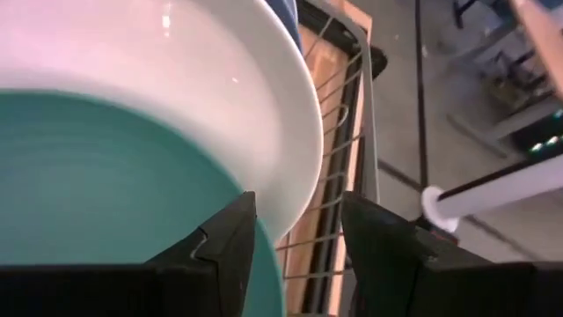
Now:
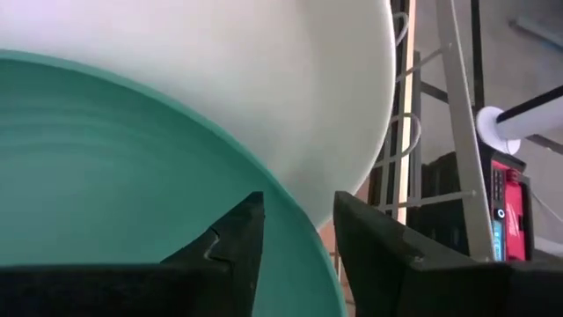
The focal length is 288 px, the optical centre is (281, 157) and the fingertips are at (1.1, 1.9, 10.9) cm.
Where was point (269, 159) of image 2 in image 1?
[244, 181]
